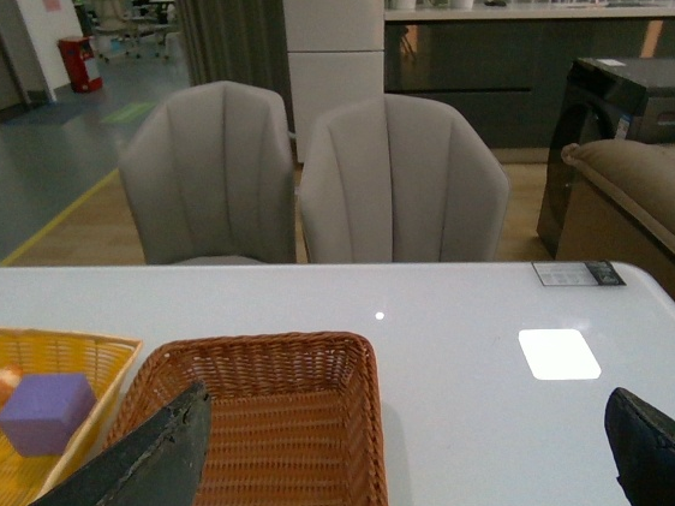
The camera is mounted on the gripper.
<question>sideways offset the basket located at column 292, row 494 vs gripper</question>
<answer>left by 7.9 cm</answer>
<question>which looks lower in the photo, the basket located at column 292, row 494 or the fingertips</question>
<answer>the basket located at column 292, row 494</answer>
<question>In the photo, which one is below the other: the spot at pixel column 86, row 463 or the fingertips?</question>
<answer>the spot at pixel column 86, row 463</answer>
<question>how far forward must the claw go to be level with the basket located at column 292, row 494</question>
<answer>20.8 cm</answer>
